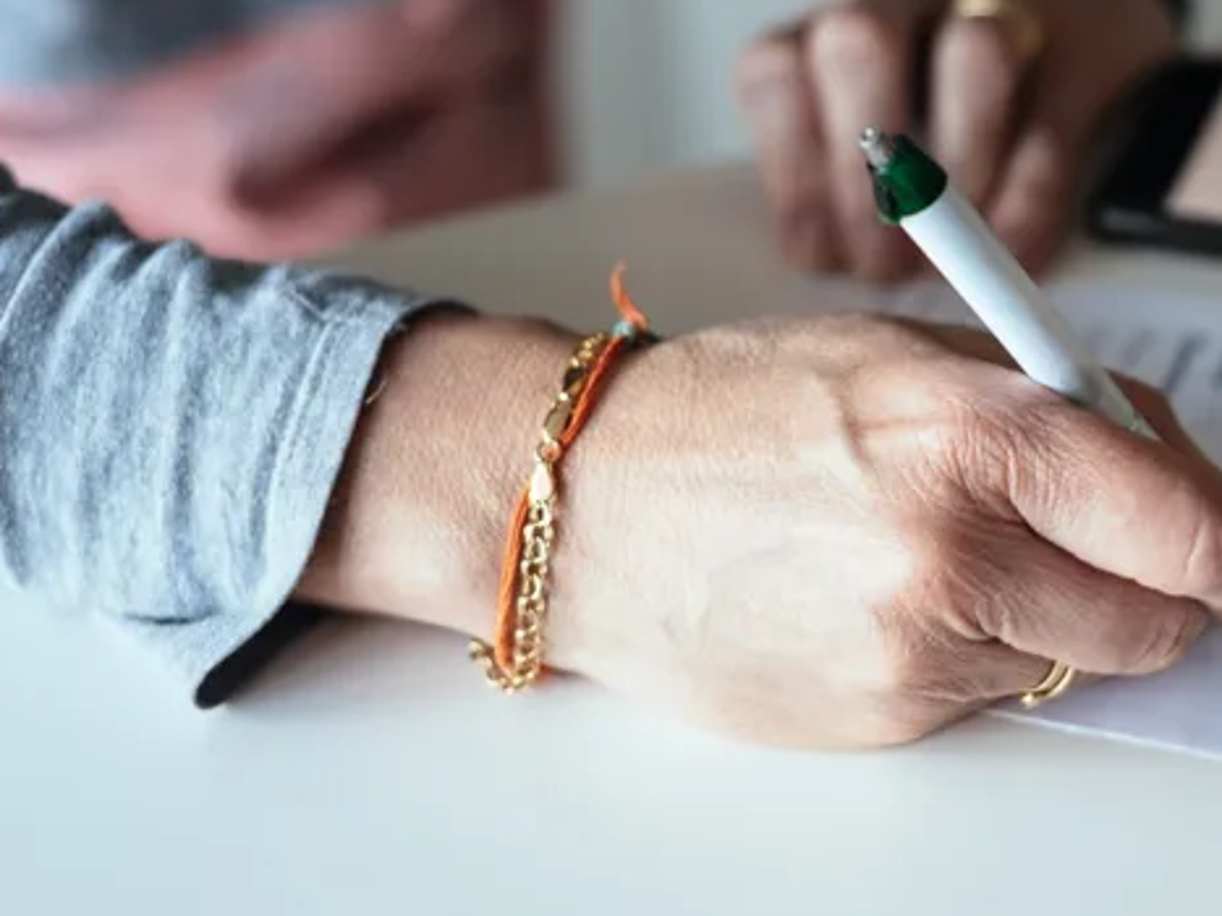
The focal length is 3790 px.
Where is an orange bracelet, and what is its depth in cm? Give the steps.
Position in the image: (545, 501)
Edges: (493, 684), (624, 270)
Apparent span = √((624 - 493)² + (684 - 270)²) = 434 px
True span ≈ 7.6 cm
Distance from the camera = focal length × true span / apparent span = 3790 × 7.6 / 434 = 66.4 cm
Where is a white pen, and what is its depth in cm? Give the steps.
Position in the image: (990, 278)
Edges: (864, 134), (1150, 438)
Apparent span = √((1150 - 864)² + (438 - 134)²) = 417 px
True span ≈ 7.0 cm
Distance from the camera = focal length × true span / apparent span = 3790 × 7.0 / 417 = 63.6 cm
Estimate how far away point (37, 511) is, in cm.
67.7
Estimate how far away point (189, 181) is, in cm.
92.3
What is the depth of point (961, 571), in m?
0.639
